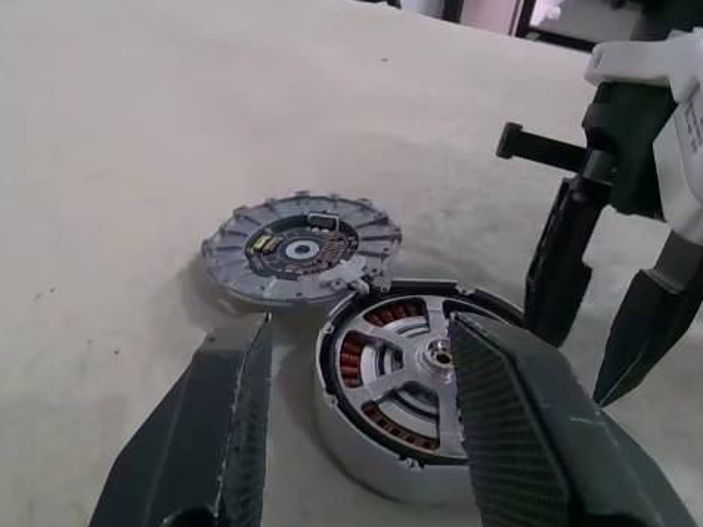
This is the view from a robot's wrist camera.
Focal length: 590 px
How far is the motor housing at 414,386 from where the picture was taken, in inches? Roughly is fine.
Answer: 8 in
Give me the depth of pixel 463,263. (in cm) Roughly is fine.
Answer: 31 cm
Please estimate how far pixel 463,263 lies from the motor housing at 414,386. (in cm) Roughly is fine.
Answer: 12 cm
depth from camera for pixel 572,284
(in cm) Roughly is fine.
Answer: 20 cm
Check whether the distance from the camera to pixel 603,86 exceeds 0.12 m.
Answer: yes
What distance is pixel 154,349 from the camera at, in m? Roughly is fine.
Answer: 0.24 m
